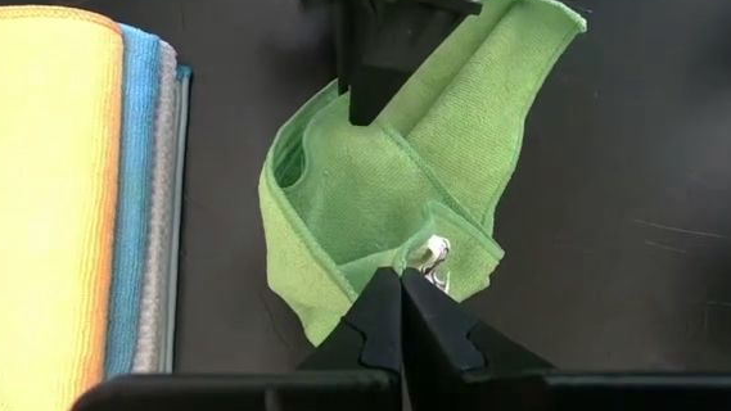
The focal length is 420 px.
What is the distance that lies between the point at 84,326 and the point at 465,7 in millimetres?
224

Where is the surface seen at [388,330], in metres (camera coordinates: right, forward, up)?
(0.004, 0.071, -0.022)

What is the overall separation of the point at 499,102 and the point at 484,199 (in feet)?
0.18

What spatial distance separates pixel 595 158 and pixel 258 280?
0.761ft

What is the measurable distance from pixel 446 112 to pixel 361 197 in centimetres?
6.7

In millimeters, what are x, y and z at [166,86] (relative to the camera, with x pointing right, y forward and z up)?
(-110, 228, 65)

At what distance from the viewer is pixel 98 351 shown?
0.613 ft

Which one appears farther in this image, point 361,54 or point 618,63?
point 618,63

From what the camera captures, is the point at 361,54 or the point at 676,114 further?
the point at 676,114

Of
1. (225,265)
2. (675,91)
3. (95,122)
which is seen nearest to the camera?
(95,122)

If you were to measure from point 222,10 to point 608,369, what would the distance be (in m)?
0.33

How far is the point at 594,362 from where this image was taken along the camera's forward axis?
26.8 cm

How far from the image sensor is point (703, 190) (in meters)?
0.29

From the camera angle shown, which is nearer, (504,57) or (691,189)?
(504,57)

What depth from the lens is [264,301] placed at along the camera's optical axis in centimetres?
24.1

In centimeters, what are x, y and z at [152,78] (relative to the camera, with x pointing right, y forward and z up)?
(-11.2, 21.8, 6.7)

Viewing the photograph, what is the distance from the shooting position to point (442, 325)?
7.3 cm

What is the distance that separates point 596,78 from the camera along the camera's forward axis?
0.933 ft

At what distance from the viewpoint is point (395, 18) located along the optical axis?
19.0 centimetres

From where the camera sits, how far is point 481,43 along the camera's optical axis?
0.765 feet

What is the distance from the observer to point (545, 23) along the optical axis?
8.80 inches

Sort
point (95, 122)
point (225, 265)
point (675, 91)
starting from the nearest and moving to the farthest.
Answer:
point (95, 122)
point (225, 265)
point (675, 91)

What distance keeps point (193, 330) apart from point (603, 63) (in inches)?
12.39
